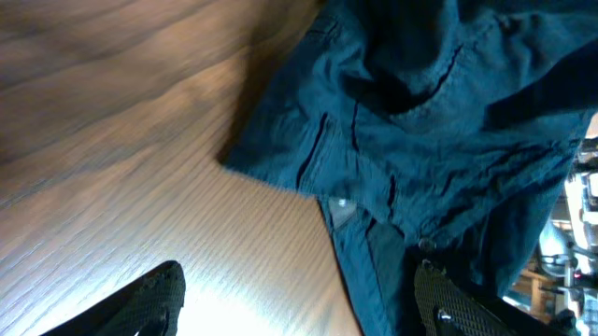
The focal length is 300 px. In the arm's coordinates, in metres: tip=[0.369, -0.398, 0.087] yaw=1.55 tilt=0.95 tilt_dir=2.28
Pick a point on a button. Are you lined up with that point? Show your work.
Button: at (426, 244)
Spot straight below the gripper: (171, 245)
Error right in the image ≈ 0.261 m
Error up in the image ≈ -0.018 m
Image right, in the arm's axes = (cos(yaw), sin(yaw)) = (cos(1.55), sin(1.55)) = (0.021, 1.000)
Image up, in the arm's axes = (-sin(yaw), cos(yaw)) = (-1.000, 0.021)
Move = error right × image right + error up × image up = 0.261 × (0.021, 1.000) + (-0.018) × (-1.000, 0.021) = (0.023, 0.261) m
New position = tip + move = (0.369, -0.398) + (0.023, 0.261) = (0.392, -0.137) m
Distance to move = √(0.023² + 0.261²) = 0.262 m
Lined up (within 0.02 m)? 0.262 ≥ 0.02, so no
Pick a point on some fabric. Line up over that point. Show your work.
Fabric: at (420, 121)
Spot straight below the gripper: (171, 245)
Error right in the image ≈ 0.140 m
Error up in the image ≈ 0.083 m
Image right, in the arm's axes = (cos(yaw), sin(yaw)) = (cos(1.55), sin(1.55)) = (0.021, 1.000)
Image up, in the arm's axes = (-sin(yaw), cos(yaw)) = (-1.000, 0.021)
Move = error right × image right + error up × image up = 0.140 × (0.021, 1.000) + 0.083 × (-1.000, 0.021) = (-0.080, 0.142) m
New position = tip + move = (0.369, -0.398) + (-0.080, 0.142) = (0.289, -0.256) m
Distance to move = √((-0.080)² + 0.142²) = 0.163 m
Lined up already (within 0.02 m)? 0.163 ≥ 0.02, so no
